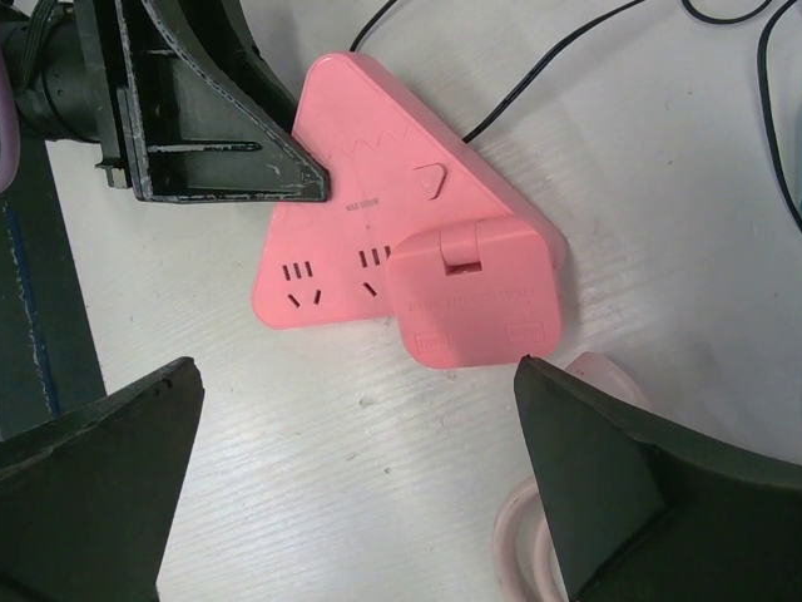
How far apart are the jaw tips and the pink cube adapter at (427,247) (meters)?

about 0.082 m

